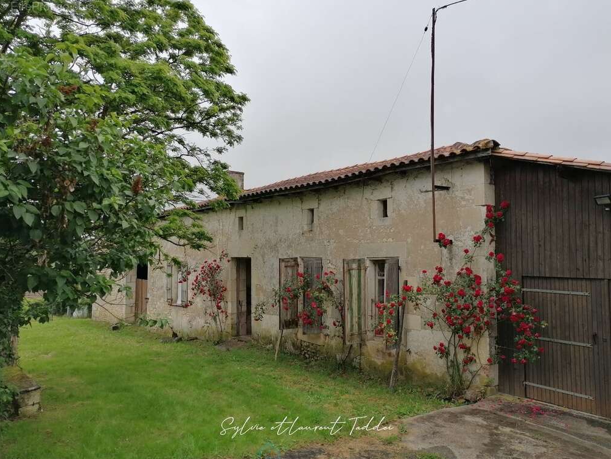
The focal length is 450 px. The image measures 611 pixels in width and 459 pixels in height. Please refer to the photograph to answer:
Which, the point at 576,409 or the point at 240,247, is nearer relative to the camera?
the point at 576,409

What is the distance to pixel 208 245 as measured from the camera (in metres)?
12.6

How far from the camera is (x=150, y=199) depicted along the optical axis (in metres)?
3.63

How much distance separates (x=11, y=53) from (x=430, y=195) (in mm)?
5530

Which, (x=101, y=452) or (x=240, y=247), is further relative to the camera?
(x=240, y=247)

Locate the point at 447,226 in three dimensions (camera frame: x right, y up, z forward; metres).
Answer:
(2.12, 0.04, 6.66)

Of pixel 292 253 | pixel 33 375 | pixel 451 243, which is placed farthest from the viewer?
pixel 292 253

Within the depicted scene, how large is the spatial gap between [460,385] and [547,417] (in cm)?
118

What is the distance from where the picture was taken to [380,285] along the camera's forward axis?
313 inches

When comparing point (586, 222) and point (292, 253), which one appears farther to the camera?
point (292, 253)

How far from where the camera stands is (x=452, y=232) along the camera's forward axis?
659 cm

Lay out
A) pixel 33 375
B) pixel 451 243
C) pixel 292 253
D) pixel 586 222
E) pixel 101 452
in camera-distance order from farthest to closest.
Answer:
pixel 292 253 → pixel 33 375 → pixel 451 243 → pixel 586 222 → pixel 101 452

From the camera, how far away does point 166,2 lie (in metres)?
7.66

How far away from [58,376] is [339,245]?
5.47 metres

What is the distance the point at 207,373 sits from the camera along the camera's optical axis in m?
8.08

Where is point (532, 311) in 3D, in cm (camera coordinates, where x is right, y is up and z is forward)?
(297, -107, 584)

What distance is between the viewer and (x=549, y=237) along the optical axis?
5.75 metres

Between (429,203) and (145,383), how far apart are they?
538cm

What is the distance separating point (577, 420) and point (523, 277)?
1.81 meters

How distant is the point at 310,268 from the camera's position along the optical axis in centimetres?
895

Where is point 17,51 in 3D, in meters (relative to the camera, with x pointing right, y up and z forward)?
(-2.15, 1.33, 3.39)

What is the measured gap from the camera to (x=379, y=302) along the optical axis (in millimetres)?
7821

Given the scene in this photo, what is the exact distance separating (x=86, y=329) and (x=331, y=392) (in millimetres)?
10565
